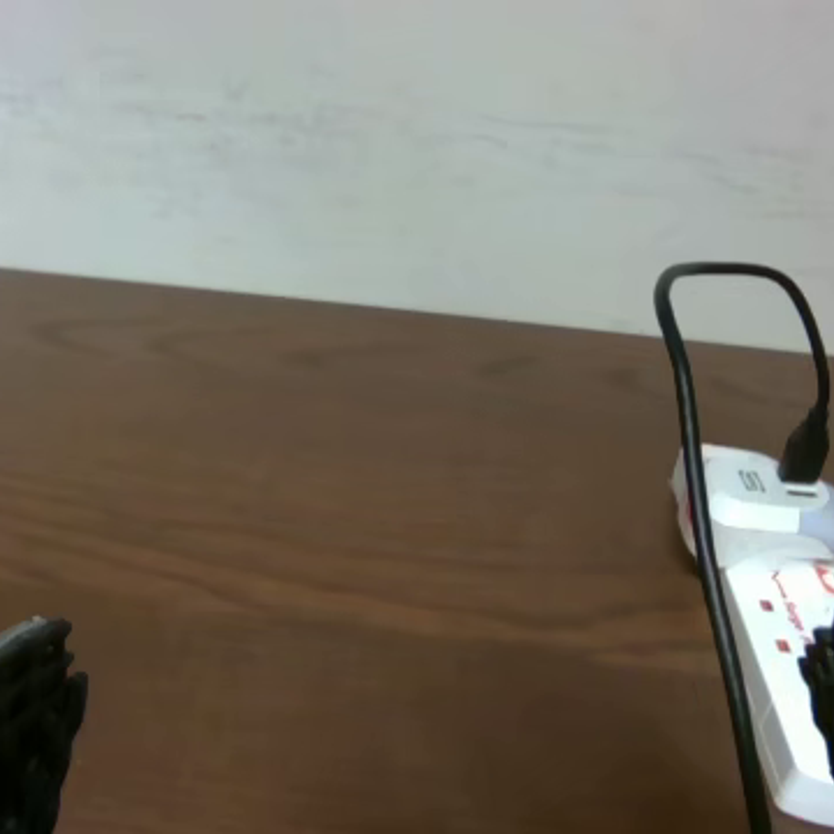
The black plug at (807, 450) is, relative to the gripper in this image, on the right.
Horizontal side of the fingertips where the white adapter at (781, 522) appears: right
